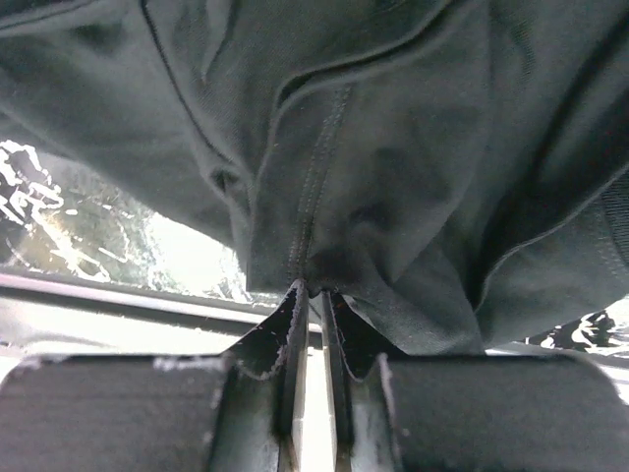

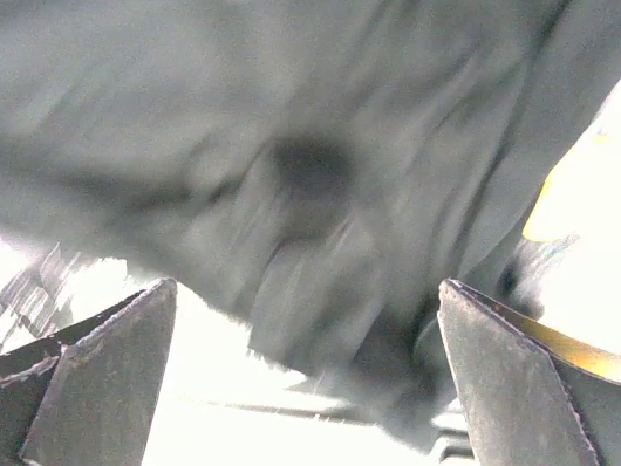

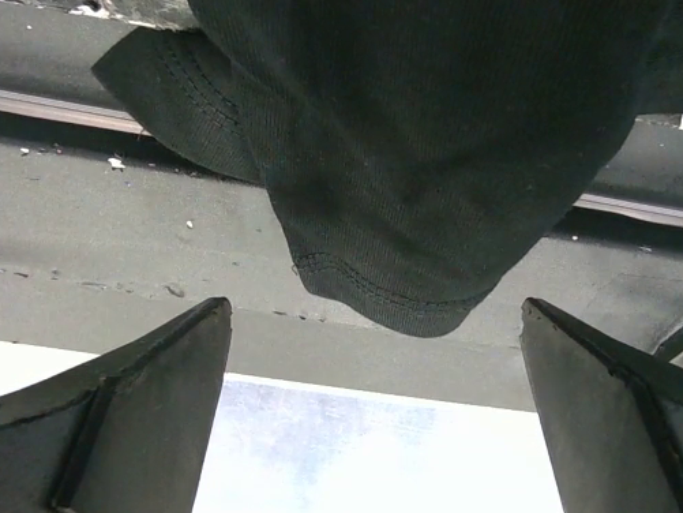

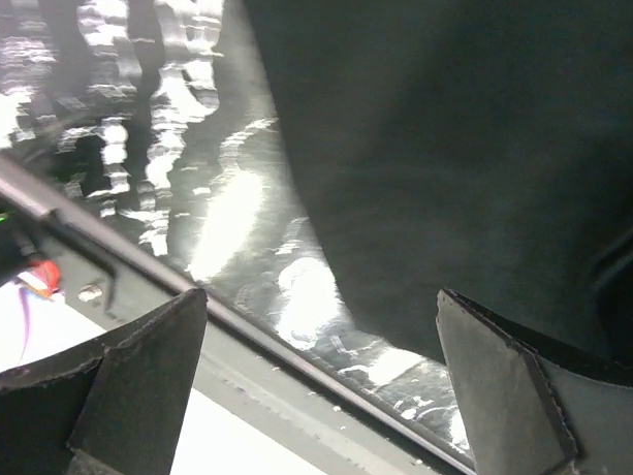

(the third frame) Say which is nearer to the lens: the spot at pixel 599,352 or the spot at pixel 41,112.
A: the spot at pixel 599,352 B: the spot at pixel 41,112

A

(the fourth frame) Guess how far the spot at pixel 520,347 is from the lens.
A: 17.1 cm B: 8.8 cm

B

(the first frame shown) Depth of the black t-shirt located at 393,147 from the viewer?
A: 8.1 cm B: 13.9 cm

B

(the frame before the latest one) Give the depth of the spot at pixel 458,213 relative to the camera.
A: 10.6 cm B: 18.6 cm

A

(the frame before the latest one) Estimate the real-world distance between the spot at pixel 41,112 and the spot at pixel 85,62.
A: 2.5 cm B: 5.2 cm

A

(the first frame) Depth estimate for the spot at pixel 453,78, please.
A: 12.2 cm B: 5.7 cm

A

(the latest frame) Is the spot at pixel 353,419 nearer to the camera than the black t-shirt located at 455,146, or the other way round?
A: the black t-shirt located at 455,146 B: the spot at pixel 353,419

A

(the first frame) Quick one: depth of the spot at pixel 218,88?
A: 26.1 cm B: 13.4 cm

B

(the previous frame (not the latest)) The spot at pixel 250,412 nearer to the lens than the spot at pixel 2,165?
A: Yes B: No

B

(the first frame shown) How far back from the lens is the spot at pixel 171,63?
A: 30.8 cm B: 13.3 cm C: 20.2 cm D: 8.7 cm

B

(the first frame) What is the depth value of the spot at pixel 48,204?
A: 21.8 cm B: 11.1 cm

A

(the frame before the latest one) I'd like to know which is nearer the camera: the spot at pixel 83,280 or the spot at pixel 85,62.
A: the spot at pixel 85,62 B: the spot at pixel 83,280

A

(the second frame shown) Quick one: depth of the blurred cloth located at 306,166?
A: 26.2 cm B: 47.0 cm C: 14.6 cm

A

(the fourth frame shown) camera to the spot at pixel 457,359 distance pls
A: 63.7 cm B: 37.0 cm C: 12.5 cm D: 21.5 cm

C

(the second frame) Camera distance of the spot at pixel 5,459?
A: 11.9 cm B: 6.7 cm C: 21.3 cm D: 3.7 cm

B

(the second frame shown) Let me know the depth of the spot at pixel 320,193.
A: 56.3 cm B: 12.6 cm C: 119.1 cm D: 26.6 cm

D

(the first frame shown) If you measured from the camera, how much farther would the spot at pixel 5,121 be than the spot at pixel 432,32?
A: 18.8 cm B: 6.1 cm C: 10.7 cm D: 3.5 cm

B

